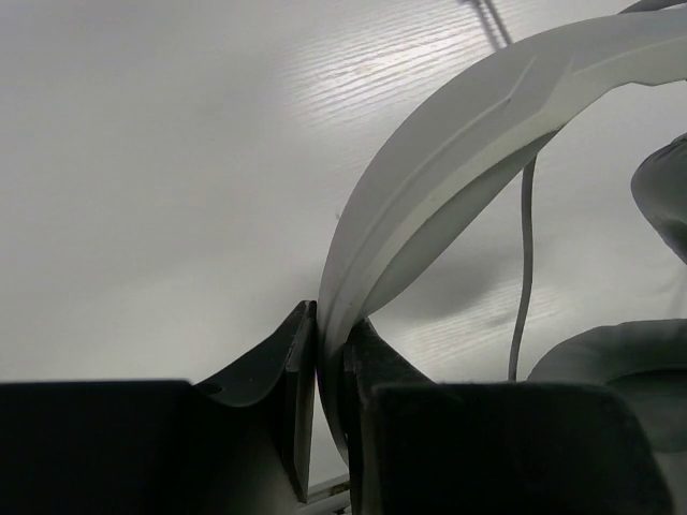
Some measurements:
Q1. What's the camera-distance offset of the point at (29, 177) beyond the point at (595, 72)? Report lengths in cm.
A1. Something like 20.2 centimetres.

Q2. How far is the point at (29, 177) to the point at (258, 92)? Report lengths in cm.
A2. About 16.7 centimetres apart.

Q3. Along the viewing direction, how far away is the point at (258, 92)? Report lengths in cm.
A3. Close to 28.8 centimetres.

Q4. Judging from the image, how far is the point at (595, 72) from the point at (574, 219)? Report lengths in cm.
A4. About 26.0 centimetres.

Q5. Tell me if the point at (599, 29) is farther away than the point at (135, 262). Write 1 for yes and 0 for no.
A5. 0

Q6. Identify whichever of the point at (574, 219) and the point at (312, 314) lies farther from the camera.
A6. The point at (574, 219) is further.

